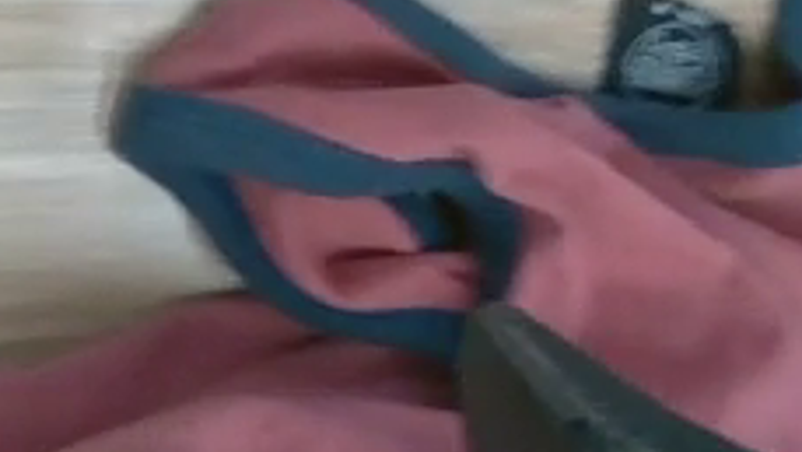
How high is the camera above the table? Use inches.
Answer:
12.2
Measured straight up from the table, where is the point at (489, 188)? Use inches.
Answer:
1.8
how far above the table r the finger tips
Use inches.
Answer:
6.9
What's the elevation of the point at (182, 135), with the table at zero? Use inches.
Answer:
0.8
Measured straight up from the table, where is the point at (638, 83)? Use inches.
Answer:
0.0
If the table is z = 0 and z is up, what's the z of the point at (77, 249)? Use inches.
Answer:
0.0
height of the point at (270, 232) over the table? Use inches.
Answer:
0.9
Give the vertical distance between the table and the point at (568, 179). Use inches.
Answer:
2.0
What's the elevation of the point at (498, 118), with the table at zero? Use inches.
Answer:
1.8
